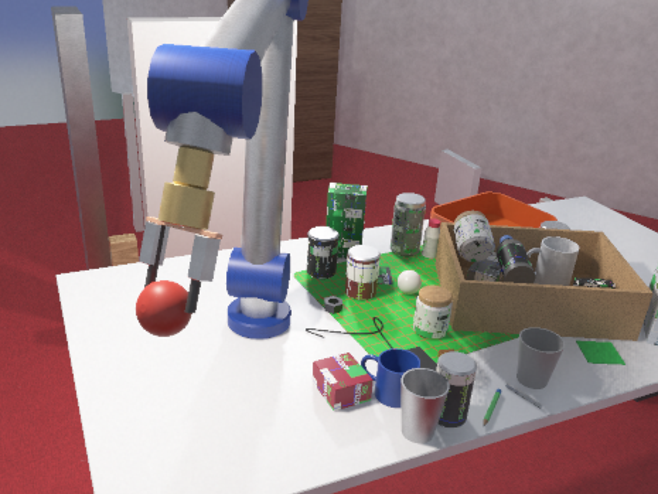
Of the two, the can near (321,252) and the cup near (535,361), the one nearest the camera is the cup.
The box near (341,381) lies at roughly 116 centimetres from the camera.
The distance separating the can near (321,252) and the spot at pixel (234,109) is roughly 82 centimetres.
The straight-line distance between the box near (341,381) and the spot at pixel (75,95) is 163 centimetres.
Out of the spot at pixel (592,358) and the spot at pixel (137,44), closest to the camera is the spot at pixel (592,358).
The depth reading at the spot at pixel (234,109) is 75 centimetres.
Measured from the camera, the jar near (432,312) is 134 centimetres away.
